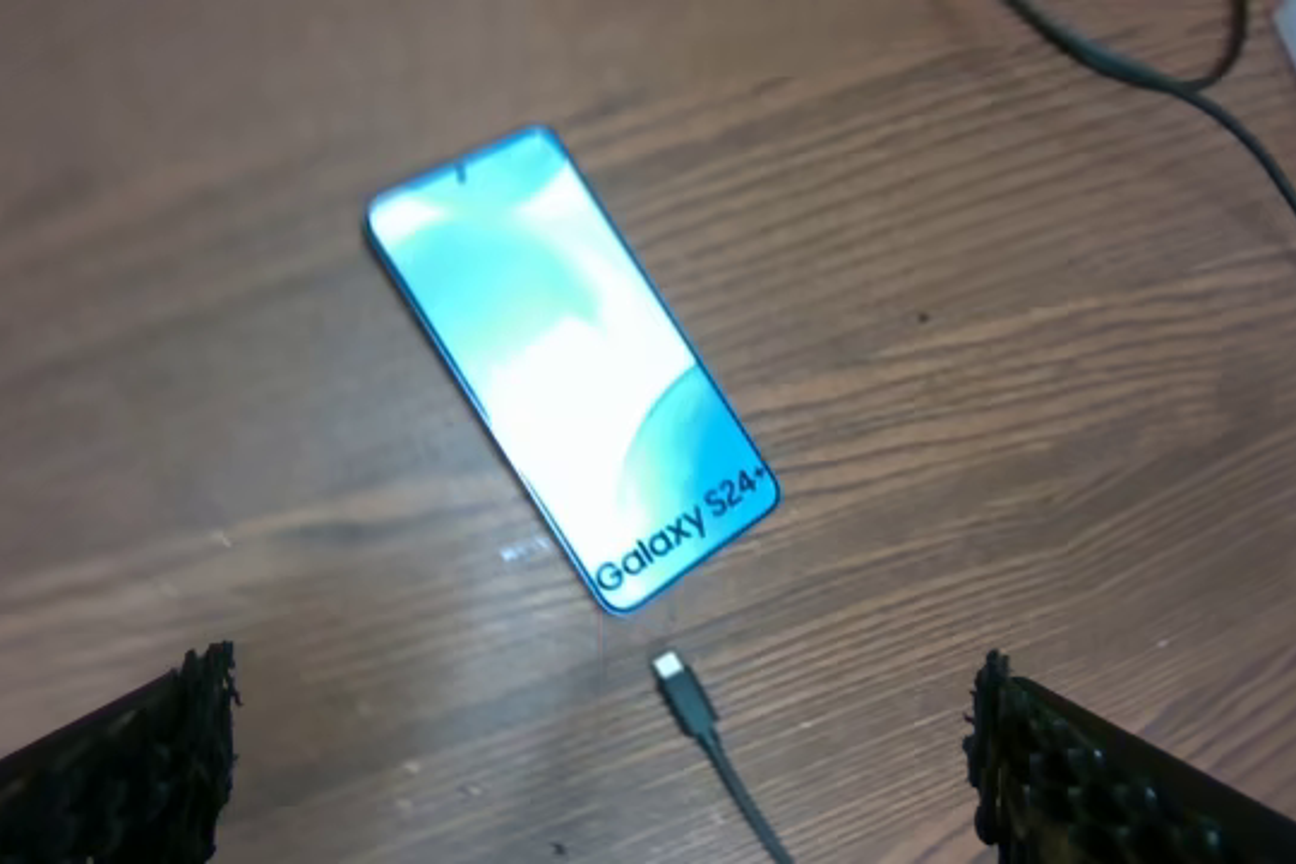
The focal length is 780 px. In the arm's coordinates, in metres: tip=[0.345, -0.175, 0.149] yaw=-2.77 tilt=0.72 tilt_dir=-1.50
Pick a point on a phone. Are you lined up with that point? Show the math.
Phone: pixel (620, 435)
Where the gripper would land if lowered straight down: (480, 650)
Error right in the picture ≈ 0.042 m
Error up in the picture ≈ 0.069 m
Picture right, in the arm's axes = (cos(yaw), sin(yaw)) = (cos(-2.77), sin(-2.77)) = (-0.932, -0.363)
Picture up, in the arm's axes = (-sin(yaw), cos(yaw)) = (0.363, -0.932)
Move = error right * picture right + error up * picture up = 0.042 * (-0.932, -0.363) + 0.069 * (0.363, -0.932) = (-0.014, -0.080) m
Target = tip + move = (0.345, -0.175) + (-0.014, -0.080) = (0.331, -0.255) m
Distance to move = sqrt((-0.014)^2 + (-0.080)^2) = 0.081 m
Lined up (within 0.02 m)? 0.081 >= 0.02, so no
